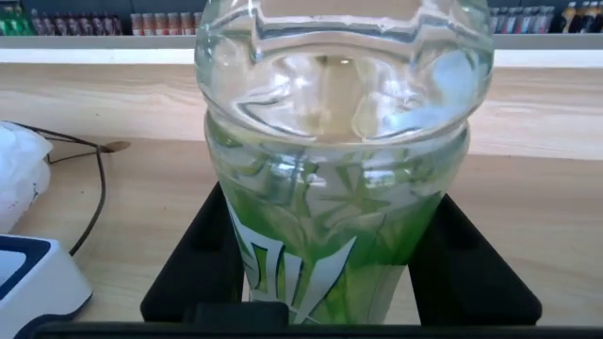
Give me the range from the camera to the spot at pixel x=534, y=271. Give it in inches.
10.9 inches
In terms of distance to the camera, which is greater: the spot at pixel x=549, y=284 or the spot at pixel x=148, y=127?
The spot at pixel x=148, y=127
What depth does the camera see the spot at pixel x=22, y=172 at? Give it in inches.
14.4 inches
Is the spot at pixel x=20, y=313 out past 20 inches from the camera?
No
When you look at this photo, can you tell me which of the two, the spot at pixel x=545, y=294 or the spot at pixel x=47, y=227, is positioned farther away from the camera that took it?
The spot at pixel x=47, y=227
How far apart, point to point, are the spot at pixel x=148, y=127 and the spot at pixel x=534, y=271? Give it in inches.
22.3 inches
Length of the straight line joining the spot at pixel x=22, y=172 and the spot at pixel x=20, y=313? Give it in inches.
9.1 inches
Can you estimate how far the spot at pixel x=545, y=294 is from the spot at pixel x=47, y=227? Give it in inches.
19.7 inches
